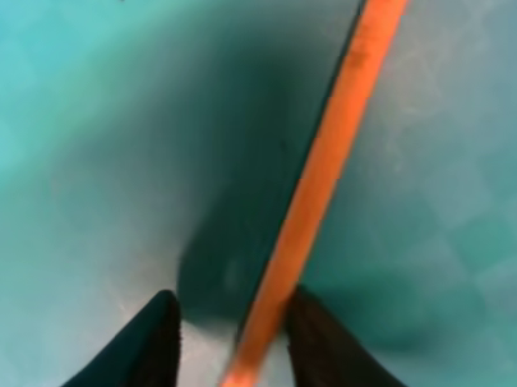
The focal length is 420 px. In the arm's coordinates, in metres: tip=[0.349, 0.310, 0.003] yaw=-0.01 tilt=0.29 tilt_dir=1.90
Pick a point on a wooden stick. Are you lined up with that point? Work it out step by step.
Wooden stick: at (304, 213)
Spot straight below the gripper: (234, 303)
Offset right in the picture ≈ 0.016 m
Offset up in the picture ≈ 0.023 m
Picture right, in the arm's axes = (cos(yaw), sin(yaw)) = (cos(-0.01), sin(-0.01)) = (1.000, -0.010)
Picture up, in the arm's axes = (-sin(yaw), cos(yaw)) = (0.010, 1.000)
Move = offset right · picture right + offset up · picture up = 0.016 · (1.000, -0.010) + 0.023 · (0.010, 1.000) = (0.016, 0.023) m
Goal = tip + move = (0.349, 0.310) + (0.016, 0.023) = (0.365, 0.333) m
Distance to move = √(0.016² + 0.023²) = 0.028 m
Lined up (within 0.02 m)? 0.028 ≥ 0.02, so no
